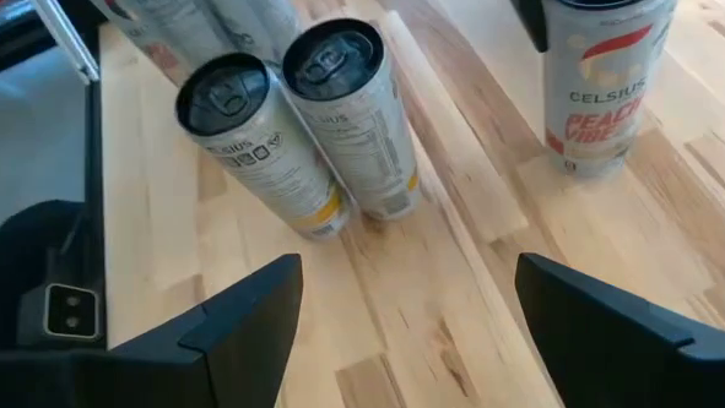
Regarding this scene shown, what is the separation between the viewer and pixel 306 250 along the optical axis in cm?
33.5

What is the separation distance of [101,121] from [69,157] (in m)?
0.052

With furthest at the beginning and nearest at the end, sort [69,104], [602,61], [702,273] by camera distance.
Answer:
[69,104]
[702,273]
[602,61]

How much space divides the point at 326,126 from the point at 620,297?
161 mm

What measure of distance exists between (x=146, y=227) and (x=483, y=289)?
31.4 centimetres

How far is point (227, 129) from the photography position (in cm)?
20.1

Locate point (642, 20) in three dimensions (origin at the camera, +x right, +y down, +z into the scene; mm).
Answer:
(121, -80, 167)

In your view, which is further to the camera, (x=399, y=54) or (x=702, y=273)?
(x=399, y=54)

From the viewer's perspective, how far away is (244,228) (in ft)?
1.179

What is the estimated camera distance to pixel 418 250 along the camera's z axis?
0.311 meters

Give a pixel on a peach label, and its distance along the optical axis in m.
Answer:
(600, 80), 0.199 m

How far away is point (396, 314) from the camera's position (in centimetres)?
29.4

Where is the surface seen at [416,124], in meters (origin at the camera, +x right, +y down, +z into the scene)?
(0.049, -0.072, 0.360)

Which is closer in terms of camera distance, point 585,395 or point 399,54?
point 585,395

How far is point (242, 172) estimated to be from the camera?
0.230 metres

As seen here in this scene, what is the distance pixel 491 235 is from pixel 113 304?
0.331 m

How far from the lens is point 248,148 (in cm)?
21.2

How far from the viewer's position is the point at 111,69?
0.510 m
